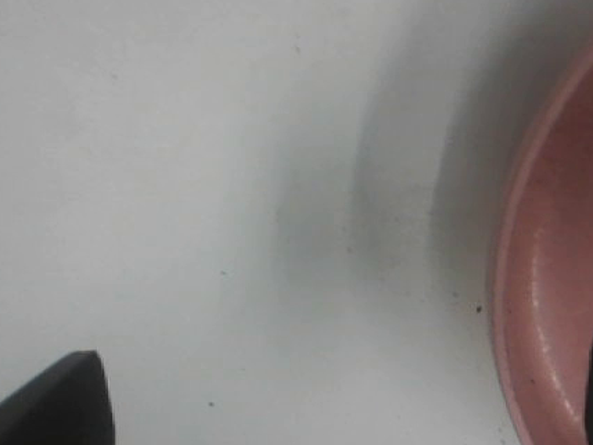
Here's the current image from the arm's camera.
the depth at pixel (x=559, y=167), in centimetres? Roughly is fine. 20cm
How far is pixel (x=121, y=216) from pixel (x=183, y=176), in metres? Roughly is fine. 0.02m
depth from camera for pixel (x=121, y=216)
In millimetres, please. 209mm
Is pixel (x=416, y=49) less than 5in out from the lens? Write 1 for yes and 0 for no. 0
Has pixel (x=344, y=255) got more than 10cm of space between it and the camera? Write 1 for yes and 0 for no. 1
